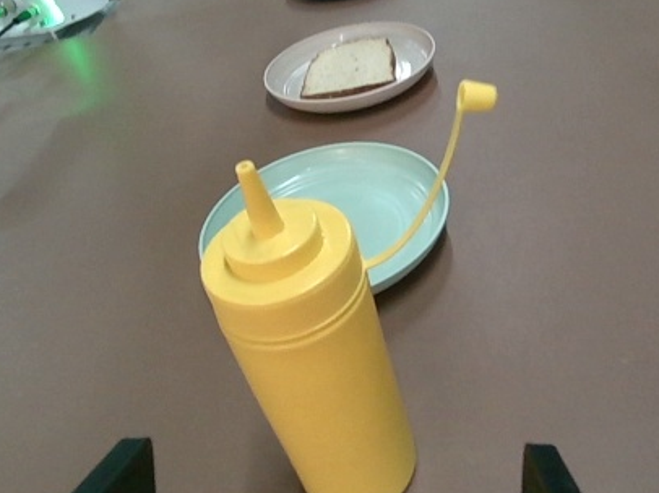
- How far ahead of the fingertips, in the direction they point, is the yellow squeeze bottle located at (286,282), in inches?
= 2.5
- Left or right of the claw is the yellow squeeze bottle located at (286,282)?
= left
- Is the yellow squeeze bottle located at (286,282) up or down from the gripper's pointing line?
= up
